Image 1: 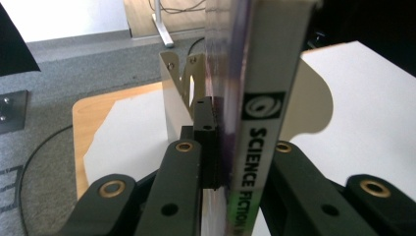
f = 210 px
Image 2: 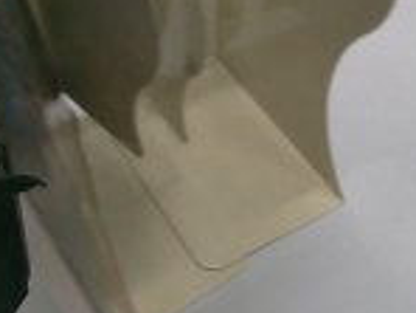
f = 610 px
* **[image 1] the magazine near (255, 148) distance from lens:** 2.1in.
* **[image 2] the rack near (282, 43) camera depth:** 12.5in.
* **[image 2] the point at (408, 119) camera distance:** 14.4in.
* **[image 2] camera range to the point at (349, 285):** 11.6in.
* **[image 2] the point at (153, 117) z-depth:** 14.5in.
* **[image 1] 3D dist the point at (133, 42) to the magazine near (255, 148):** 73.3in.
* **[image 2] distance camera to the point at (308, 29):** 11.4in.
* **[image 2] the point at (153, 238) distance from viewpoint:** 12.4in.
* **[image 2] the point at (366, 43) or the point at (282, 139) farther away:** The point at (366, 43).
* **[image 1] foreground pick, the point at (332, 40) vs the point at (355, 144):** The point at (355, 144).
